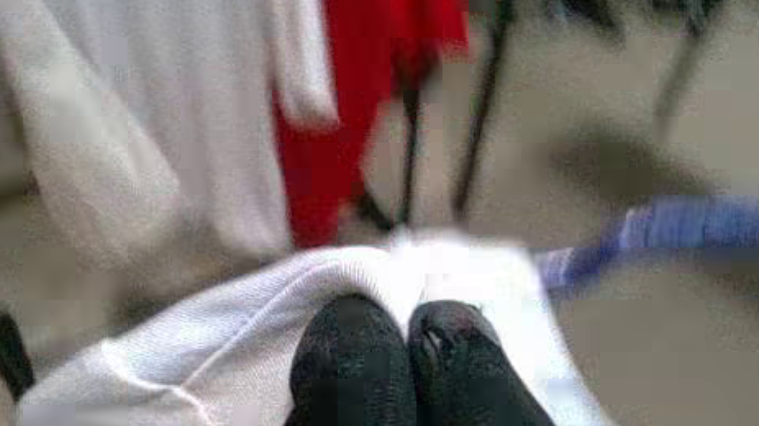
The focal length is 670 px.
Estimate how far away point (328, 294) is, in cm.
9.8
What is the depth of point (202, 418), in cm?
11.5
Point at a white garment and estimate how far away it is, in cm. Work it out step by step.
Position in the image: (153, 4)
Endpoints: (11, 73), (328, 58)
Size in pixels = √((328 − 11)² + (73 − 58)²) = 317 px
True size ≈ 26.6 cm
Depth = focal length × true size ÷ size in pixels = 670 × 26.6 ÷ 317 = 56.2 cm
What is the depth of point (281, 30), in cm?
60.8
